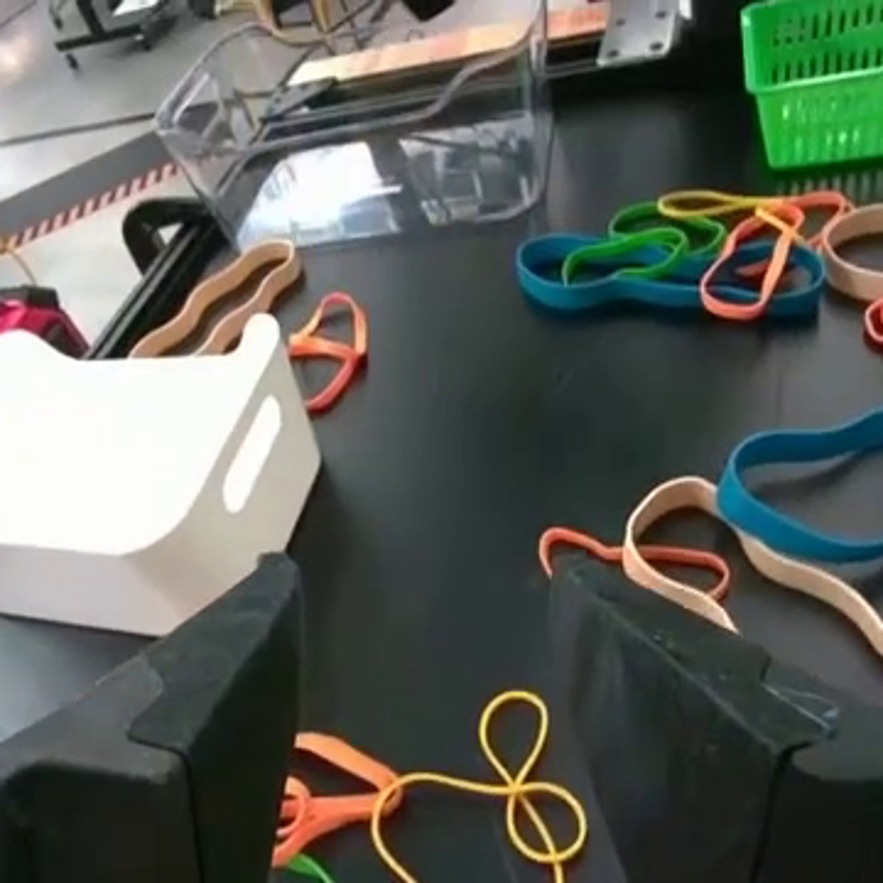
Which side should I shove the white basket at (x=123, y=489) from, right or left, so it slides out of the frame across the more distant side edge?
left
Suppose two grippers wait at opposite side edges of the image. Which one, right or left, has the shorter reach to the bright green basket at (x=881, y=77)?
right
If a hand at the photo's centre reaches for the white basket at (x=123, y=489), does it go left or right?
left
